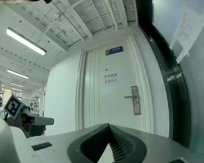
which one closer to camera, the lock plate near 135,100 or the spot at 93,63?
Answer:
lock plate near 135,100
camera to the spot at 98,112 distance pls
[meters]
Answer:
0.812
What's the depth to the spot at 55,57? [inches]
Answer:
80.1
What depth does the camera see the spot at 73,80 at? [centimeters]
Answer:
118.5
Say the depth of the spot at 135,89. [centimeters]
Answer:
72.1
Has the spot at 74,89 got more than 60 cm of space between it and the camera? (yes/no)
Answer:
yes
